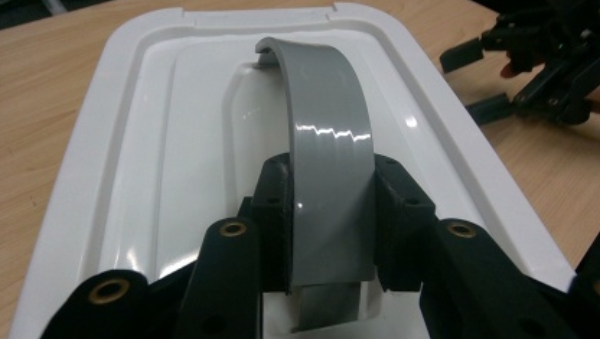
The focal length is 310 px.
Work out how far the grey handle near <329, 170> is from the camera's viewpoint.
~4 inches
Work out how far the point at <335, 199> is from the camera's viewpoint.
~4 inches
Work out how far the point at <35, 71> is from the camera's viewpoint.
~14 inches
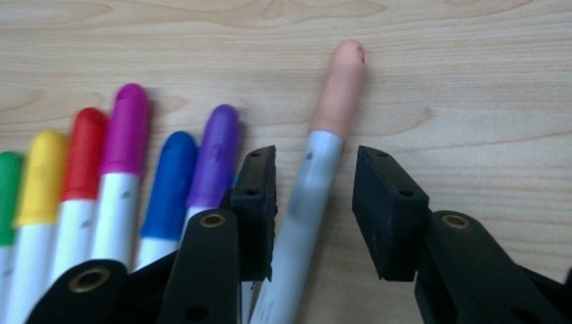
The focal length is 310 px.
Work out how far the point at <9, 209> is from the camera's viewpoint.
~5 inches
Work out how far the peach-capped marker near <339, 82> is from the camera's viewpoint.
~5 inches
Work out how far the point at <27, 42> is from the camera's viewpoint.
~7 inches
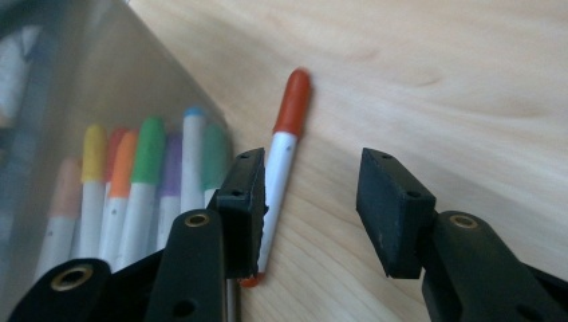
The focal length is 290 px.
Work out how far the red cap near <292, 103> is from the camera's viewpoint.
~7 inches
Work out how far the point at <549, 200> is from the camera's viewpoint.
~5 inches
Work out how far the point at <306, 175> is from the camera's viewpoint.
~7 inches
